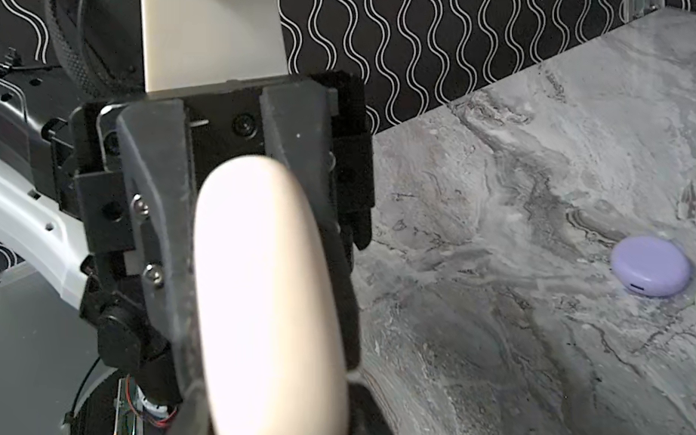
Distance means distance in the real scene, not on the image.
How far off is the spot at 125,239 from the spot at 531,383?
Answer: 323mm.
Depth to the spot at 242,115, please.
Answer: 154mm.
depth from camera for the spot at 109,433
Answer: 427mm.
Given 240mm, is the spot at 531,383 nearer the camera than that?
Answer: Nope.
